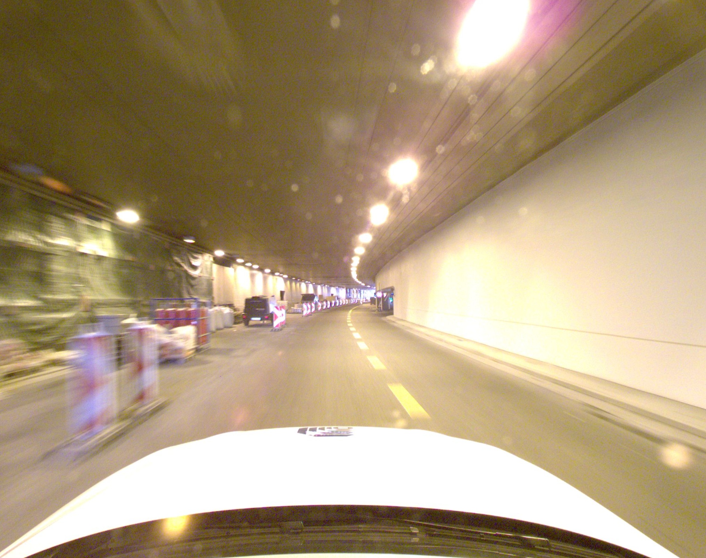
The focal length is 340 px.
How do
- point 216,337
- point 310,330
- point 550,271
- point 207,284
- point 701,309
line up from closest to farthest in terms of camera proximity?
1. point 701,309
2. point 550,271
3. point 216,337
4. point 310,330
5. point 207,284

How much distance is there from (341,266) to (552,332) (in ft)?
82.0

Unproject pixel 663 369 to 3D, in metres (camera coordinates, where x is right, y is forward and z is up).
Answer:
(4.19, 5.05, -1.23)

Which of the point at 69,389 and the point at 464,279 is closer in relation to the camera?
the point at 69,389

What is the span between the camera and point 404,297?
21697 mm

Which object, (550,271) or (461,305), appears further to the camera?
(461,305)

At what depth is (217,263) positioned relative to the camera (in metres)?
23.9

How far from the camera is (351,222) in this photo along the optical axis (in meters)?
13.4

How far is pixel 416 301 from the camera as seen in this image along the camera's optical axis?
18449 mm

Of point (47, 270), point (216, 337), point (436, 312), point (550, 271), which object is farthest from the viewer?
point (436, 312)

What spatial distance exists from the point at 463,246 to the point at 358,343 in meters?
4.74

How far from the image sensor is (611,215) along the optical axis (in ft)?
19.5

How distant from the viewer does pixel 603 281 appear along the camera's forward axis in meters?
6.11

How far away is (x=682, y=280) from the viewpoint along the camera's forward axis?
16.0ft

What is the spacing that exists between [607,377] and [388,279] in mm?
23179

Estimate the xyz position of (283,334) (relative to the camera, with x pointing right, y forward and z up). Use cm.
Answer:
(-307, 1450, -238)

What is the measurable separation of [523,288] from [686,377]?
12.4 ft

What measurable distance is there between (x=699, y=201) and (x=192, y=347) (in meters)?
9.48

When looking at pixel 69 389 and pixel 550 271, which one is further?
pixel 550 271

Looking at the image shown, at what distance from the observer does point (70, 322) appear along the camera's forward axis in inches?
337

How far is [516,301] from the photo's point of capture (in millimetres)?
8681

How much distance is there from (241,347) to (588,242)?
30.4ft

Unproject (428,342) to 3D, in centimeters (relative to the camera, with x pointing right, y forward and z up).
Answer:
(242, 1153, -209)
